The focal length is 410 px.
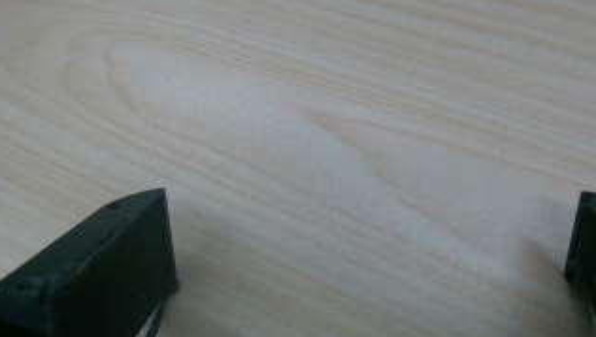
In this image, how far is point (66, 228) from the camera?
0.353 ft

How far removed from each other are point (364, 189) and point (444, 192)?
21mm

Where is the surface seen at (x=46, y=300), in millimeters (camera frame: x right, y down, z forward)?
(-32, 17, 55)

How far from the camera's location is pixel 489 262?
94 millimetres

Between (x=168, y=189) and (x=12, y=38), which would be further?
(x=12, y=38)

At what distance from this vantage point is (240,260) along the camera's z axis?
0.329 feet

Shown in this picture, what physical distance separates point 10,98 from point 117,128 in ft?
0.120

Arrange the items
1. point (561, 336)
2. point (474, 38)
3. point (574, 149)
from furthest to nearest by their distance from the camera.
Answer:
1. point (474, 38)
2. point (574, 149)
3. point (561, 336)

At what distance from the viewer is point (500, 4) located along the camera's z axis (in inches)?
5.28

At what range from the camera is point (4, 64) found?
0.136 meters

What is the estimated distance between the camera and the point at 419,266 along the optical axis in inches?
3.77

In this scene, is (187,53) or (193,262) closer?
(193,262)

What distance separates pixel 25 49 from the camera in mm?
139

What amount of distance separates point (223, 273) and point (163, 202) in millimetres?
27

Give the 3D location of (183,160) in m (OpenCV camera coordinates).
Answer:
(-0.031, -0.002, 0.115)

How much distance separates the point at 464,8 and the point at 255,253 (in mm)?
106

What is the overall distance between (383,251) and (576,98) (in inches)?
2.97

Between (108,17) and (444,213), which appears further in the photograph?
(108,17)

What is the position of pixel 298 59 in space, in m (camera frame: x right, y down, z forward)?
(0.001, -0.034, 0.129)

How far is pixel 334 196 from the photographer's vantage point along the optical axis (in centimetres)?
10.6

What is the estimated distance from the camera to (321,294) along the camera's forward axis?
95 mm

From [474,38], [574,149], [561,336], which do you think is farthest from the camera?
[474,38]

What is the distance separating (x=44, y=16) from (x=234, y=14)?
0.064 m
